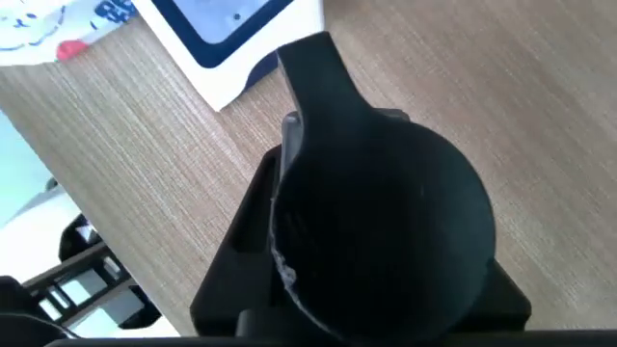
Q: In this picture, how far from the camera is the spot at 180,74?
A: The spot at 180,74 sits about 0.242 meters away.
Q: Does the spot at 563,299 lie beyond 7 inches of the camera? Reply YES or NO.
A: YES.
